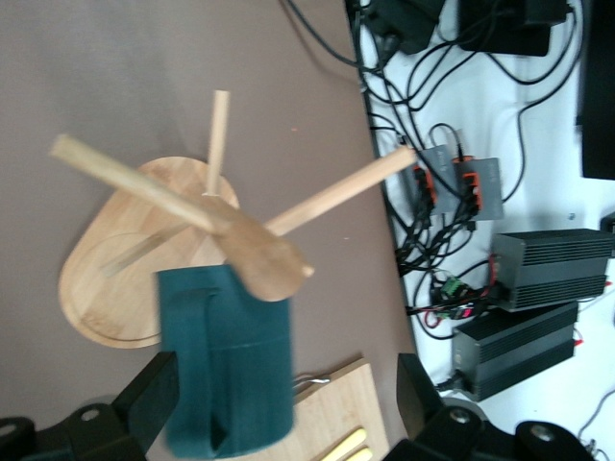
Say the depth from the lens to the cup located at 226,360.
16.6 centimeters

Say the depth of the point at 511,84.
56.5 centimeters

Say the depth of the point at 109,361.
40.7 centimeters

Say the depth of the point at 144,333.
41.0 centimeters

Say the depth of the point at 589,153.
49.5 centimeters

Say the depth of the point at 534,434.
9.6 centimeters

